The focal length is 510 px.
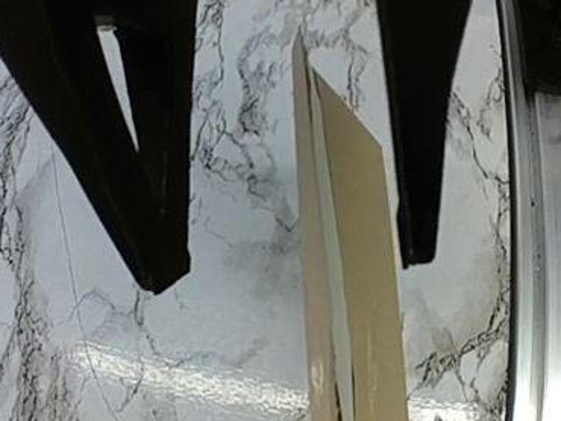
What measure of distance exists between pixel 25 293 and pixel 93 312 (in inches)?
1.94

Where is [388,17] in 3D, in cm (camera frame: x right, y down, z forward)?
(1.5, -2.7, 6.8)

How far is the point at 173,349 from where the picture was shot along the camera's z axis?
265 mm

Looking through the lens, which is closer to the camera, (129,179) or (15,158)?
(129,179)

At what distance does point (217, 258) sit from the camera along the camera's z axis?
11.08 inches

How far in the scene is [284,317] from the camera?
0.877 ft

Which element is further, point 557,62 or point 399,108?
point 557,62

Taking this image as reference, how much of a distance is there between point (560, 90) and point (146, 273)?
0.312 meters

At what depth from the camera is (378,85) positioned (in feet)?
1.034

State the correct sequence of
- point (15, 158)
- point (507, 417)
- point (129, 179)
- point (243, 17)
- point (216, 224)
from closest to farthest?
point (129, 179), point (507, 417), point (216, 224), point (15, 158), point (243, 17)

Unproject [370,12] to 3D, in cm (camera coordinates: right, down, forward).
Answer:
(6.2, -14.0, 33.9)

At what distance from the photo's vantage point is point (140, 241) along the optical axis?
0.330ft

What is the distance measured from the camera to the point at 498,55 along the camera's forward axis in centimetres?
31.9

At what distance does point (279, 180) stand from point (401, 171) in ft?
0.708

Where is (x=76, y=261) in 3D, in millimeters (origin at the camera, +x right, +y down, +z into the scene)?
(-121, 30, 288)

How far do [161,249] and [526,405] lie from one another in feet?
0.738

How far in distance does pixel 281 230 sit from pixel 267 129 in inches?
2.60

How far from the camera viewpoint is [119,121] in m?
0.095

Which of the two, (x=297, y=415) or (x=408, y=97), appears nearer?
(x=408, y=97)

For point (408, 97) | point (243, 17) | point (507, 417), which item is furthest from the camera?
point (243, 17)

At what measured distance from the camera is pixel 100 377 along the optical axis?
26.1 cm

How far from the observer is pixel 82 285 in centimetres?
28.2

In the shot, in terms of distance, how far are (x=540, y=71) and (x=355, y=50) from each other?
12.8 cm
